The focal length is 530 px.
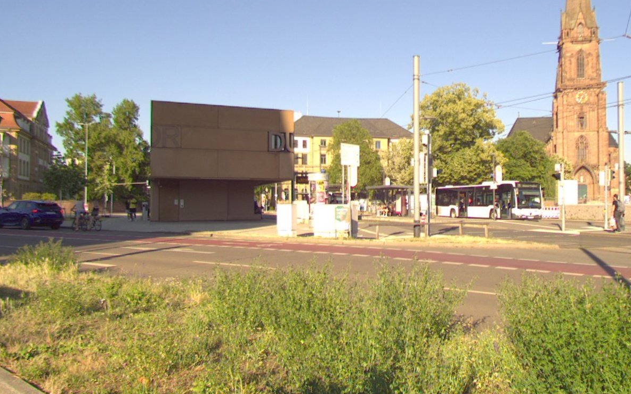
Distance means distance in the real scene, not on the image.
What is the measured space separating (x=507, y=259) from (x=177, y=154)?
85.1ft

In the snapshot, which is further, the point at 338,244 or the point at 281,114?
the point at 281,114

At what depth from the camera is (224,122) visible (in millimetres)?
35746

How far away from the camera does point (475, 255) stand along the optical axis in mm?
14111

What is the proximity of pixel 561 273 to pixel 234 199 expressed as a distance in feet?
103

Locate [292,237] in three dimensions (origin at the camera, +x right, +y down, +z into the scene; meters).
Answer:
(-0.90, 1.64, 22.41)

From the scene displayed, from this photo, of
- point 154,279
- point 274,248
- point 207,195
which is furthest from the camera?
point 207,195

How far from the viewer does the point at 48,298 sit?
28.0 ft

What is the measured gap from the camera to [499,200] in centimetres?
3782

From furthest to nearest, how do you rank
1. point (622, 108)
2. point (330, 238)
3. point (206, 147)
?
point (206, 147)
point (622, 108)
point (330, 238)

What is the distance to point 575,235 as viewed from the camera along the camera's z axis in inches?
962

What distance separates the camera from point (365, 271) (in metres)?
11.6

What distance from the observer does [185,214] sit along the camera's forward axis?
126 ft

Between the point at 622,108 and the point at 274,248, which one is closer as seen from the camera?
the point at 274,248

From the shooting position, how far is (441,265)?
1215 centimetres

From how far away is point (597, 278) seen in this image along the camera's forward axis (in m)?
9.81

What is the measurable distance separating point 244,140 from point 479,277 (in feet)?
89.7

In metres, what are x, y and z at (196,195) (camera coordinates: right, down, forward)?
(-8.26, -0.16, 38.69)

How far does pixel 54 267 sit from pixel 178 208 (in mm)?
27366

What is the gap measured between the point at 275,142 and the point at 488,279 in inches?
1105

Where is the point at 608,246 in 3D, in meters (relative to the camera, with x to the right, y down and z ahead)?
(10.33, 1.70, 17.77)

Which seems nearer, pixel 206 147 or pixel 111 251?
pixel 111 251

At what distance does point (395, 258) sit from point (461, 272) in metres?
2.80
